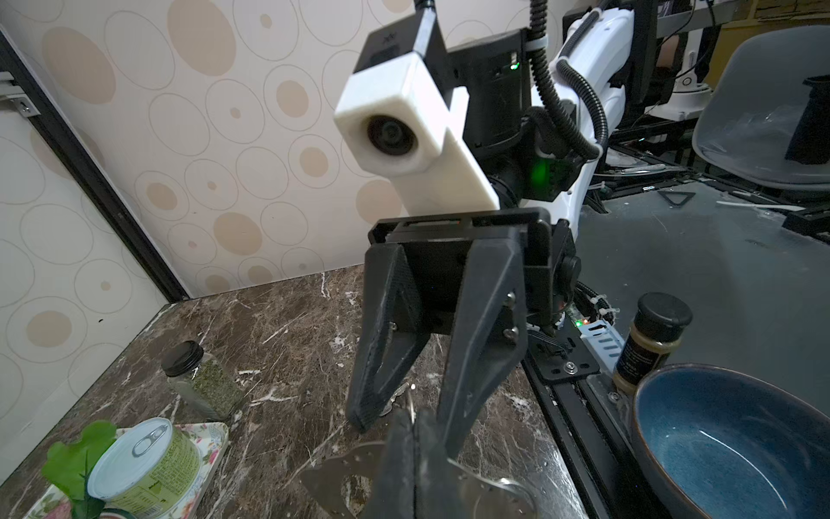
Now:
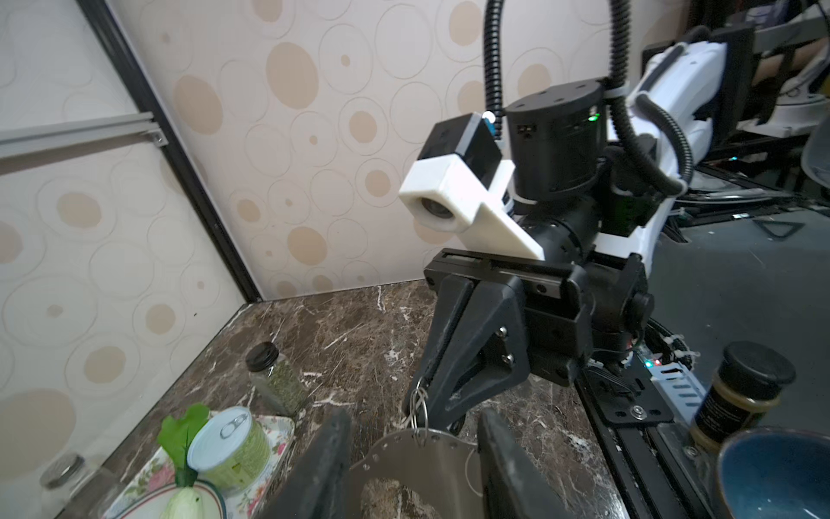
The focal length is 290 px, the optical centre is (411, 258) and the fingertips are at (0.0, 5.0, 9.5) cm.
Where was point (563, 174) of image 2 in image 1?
[487, 126]
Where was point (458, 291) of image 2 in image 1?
[388, 262]
